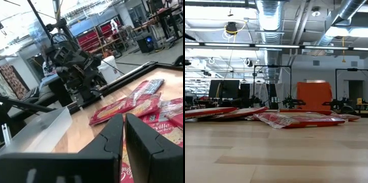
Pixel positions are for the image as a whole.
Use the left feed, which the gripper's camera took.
> The surface at (145,140) and the surface at (136,9): which of them is farther from the lens? Reply in plain English.
The surface at (136,9).
> What distance separates the surface at (115,33) from the camera? Reply in plain English.
Depth: 4.94 m.
> Tell me the distance from the viewpoint to the surface at (93,150). Reply in plain English.
Close to 0.06 m.
